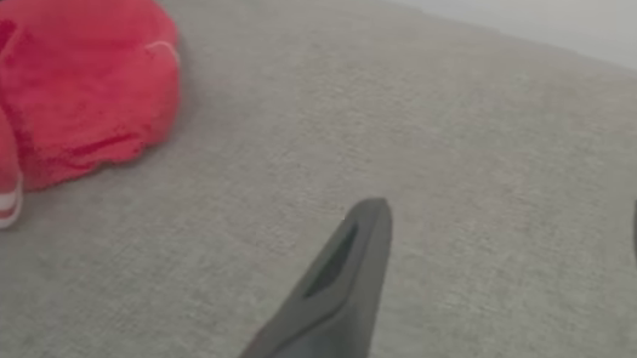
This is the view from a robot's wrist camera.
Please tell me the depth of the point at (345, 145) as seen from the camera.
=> Around 26.5cm.
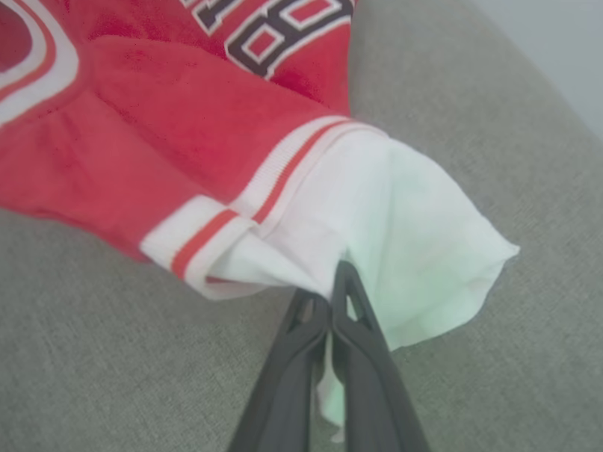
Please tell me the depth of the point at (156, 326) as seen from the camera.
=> Around 15.9cm.
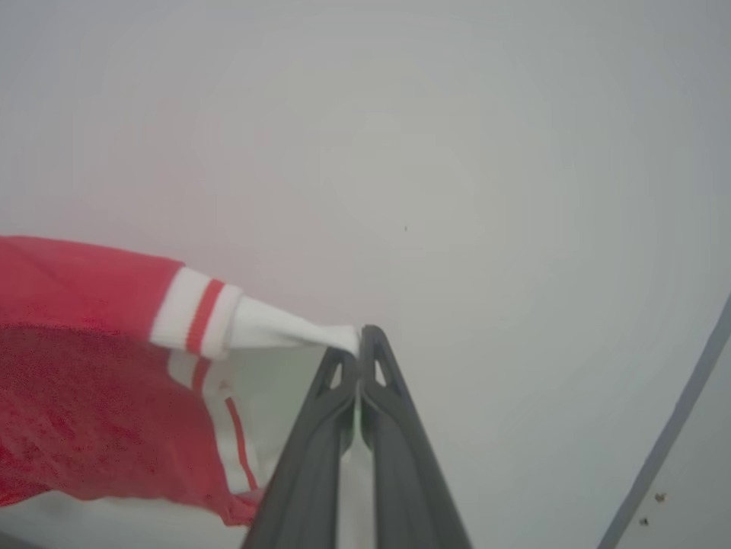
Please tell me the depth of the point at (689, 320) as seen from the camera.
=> Around 28.7cm.
